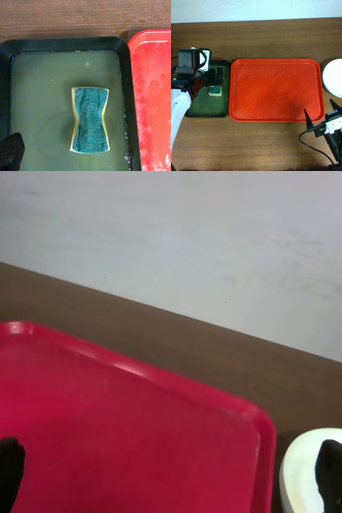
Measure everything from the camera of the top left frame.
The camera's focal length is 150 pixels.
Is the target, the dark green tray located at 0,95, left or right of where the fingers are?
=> left
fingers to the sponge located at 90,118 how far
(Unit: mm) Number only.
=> 124
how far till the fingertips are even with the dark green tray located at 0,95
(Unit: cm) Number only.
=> 11.3
